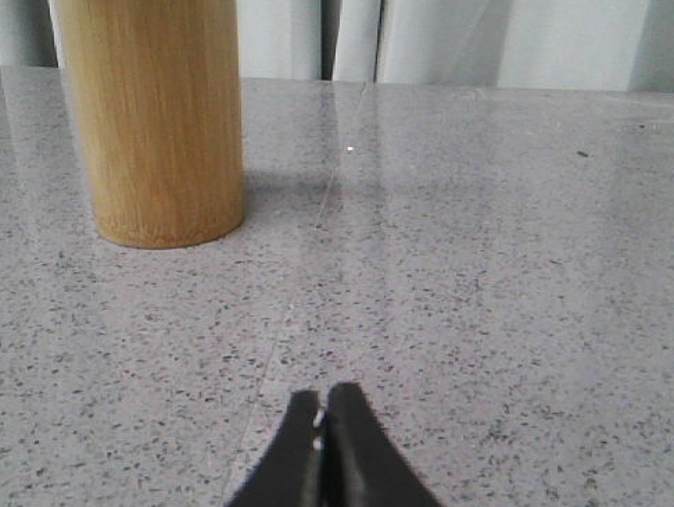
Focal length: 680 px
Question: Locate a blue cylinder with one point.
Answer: can't see any blue cylinder

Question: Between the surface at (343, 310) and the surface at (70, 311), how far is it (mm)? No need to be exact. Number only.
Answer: 116

